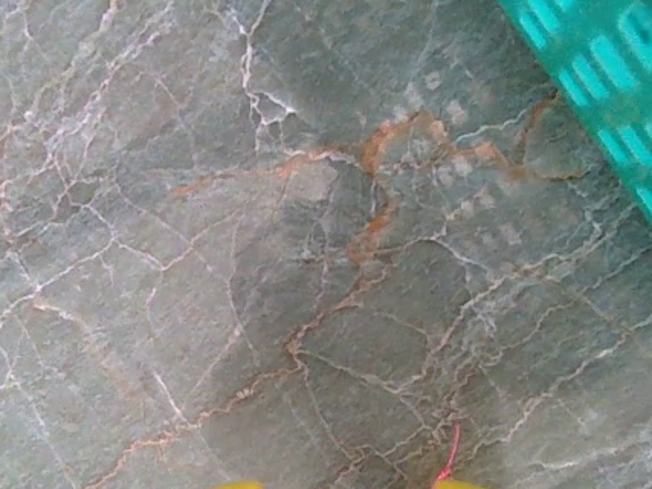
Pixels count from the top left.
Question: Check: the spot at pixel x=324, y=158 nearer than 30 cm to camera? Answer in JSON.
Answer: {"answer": true}

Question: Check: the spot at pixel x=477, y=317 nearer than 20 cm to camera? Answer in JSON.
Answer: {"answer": true}

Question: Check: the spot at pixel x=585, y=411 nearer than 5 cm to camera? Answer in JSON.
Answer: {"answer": false}

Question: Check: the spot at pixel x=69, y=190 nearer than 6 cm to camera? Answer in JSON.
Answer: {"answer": false}

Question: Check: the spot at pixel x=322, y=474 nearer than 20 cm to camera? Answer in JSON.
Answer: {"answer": true}

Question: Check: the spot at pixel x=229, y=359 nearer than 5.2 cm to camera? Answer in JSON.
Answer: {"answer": false}

